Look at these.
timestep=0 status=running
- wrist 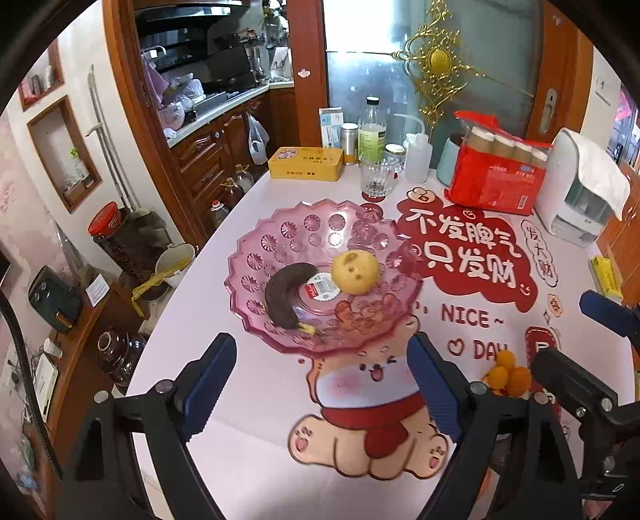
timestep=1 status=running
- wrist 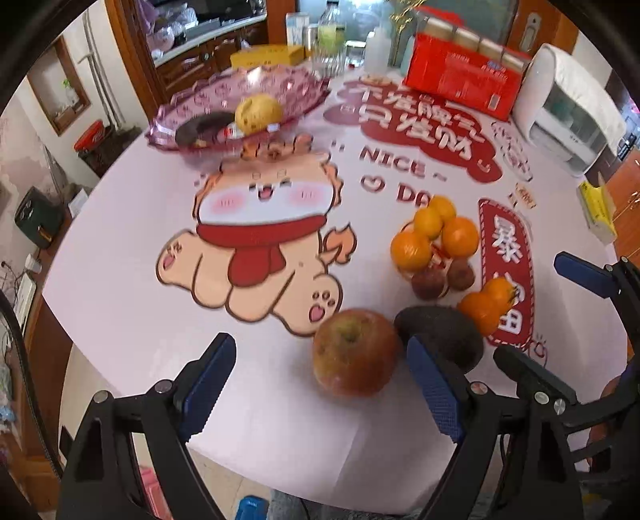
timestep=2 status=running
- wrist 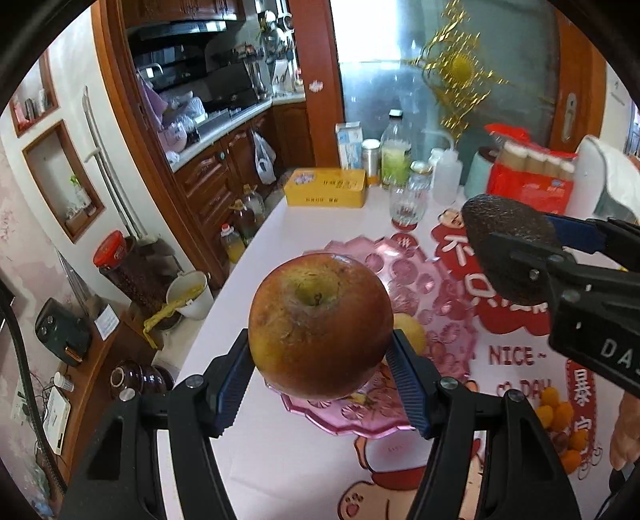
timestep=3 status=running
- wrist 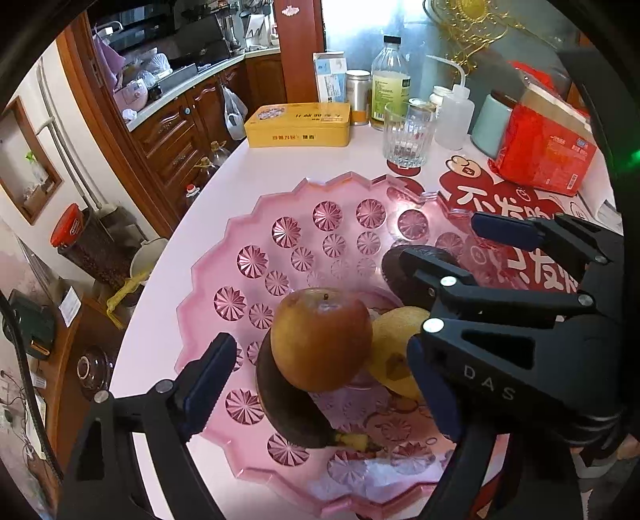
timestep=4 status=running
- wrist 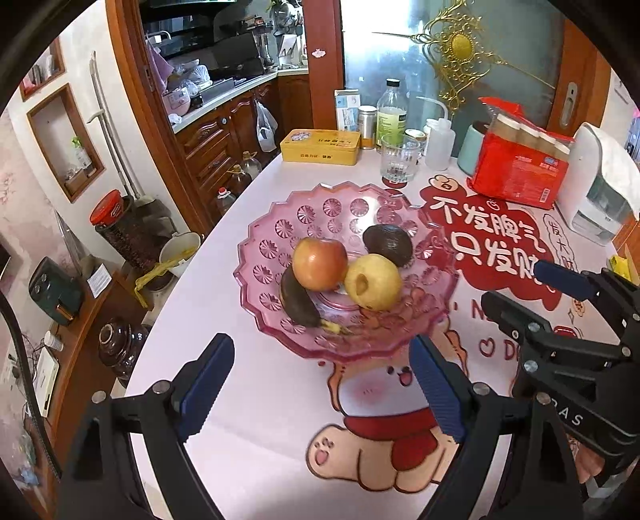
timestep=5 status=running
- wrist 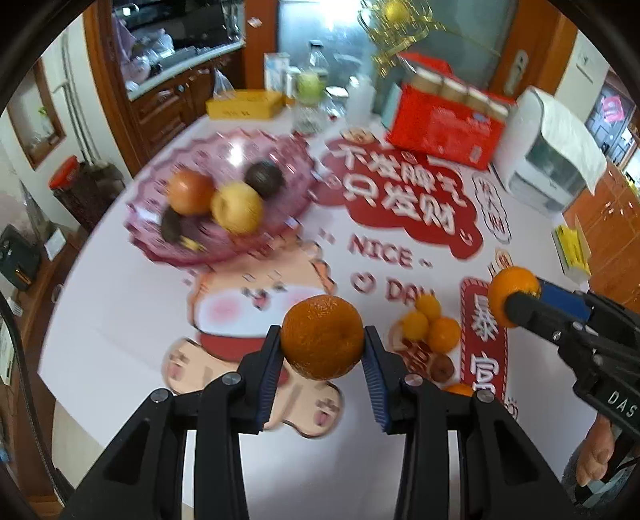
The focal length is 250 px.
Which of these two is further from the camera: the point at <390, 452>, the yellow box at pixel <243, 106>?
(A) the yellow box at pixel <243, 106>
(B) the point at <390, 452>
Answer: A
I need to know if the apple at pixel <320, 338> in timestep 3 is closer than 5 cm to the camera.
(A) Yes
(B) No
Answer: B
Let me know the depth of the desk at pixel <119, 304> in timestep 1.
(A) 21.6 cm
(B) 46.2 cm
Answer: A
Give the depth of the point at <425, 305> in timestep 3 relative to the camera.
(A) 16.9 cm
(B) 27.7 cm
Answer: A
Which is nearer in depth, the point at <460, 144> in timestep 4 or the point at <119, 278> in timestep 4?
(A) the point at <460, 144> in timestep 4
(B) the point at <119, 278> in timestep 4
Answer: A
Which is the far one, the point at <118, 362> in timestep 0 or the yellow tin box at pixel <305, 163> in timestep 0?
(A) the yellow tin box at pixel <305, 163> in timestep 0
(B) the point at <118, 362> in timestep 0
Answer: B
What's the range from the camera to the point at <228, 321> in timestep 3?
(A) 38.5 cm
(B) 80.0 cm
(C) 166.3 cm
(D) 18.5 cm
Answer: D
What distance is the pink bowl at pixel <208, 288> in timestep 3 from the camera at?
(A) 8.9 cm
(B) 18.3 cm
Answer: B
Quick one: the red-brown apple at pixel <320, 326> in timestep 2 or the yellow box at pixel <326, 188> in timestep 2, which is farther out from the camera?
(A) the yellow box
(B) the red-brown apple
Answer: A
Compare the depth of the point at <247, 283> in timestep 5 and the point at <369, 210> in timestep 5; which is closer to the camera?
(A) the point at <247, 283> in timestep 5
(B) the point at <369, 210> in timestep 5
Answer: A
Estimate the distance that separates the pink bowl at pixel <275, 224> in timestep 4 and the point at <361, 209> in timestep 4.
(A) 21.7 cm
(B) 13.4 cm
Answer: B
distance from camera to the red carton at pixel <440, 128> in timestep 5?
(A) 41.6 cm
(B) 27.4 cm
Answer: A
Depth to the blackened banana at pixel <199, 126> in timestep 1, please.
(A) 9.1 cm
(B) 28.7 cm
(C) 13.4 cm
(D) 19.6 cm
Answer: B
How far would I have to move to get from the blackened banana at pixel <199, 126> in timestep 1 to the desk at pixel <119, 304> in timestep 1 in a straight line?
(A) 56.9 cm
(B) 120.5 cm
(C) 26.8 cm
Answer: C
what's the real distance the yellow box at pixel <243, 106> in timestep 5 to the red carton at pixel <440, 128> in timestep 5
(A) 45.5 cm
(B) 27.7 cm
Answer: A
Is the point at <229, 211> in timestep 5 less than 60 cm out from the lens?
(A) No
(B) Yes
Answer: B
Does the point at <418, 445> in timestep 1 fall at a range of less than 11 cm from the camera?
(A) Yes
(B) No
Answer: B
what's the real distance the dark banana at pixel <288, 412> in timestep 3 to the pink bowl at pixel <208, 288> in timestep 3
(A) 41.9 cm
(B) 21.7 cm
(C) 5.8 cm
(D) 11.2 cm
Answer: D
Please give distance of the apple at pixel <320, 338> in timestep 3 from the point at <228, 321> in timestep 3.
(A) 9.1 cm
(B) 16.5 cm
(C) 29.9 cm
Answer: A
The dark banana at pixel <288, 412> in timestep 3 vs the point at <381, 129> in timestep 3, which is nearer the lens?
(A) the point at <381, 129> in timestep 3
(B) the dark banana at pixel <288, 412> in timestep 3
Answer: B
